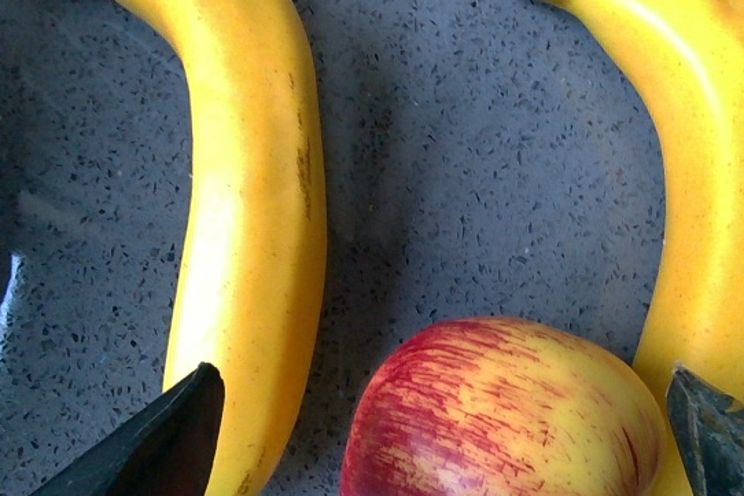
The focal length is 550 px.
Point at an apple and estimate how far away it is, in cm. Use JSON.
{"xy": [505, 443], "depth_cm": 9.5}
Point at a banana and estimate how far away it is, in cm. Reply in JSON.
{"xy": [249, 296], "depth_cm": 13.0}
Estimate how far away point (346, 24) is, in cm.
18.5
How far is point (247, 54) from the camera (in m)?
0.138
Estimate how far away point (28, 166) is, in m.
0.170
